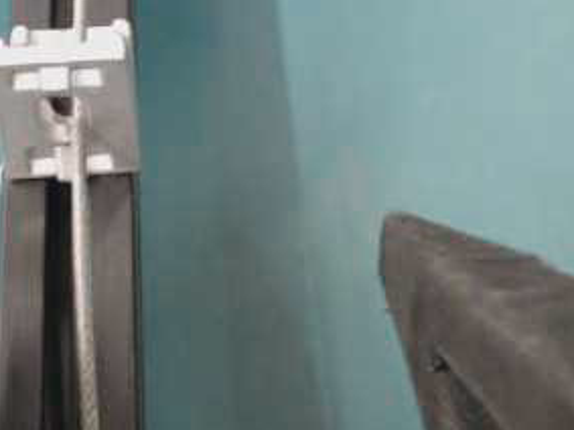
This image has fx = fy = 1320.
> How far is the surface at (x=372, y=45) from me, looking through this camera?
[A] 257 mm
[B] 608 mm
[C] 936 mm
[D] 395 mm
[A] 257 mm
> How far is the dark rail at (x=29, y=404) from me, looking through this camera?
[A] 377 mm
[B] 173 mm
[B] 173 mm
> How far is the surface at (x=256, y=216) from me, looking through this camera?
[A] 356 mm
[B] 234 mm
[B] 234 mm
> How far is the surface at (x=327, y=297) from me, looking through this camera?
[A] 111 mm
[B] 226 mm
[B] 226 mm
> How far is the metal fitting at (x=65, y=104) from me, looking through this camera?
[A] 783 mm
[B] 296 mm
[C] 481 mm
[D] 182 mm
[D] 182 mm
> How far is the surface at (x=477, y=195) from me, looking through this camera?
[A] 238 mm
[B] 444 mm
[A] 238 mm
